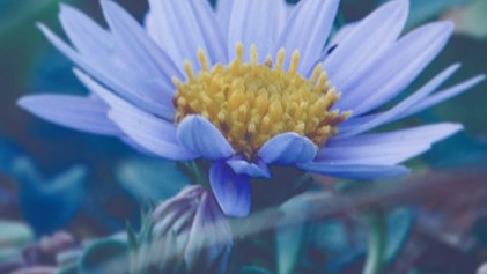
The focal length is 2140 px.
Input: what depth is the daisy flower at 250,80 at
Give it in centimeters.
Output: 15.8 centimeters
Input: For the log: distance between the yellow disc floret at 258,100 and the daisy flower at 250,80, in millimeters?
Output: 2 millimeters
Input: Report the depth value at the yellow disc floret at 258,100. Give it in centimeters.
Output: 15.7 centimeters
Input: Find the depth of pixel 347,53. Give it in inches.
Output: 6.3 inches
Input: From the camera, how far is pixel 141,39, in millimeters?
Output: 160 millimeters
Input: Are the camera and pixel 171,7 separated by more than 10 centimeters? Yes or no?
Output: Yes
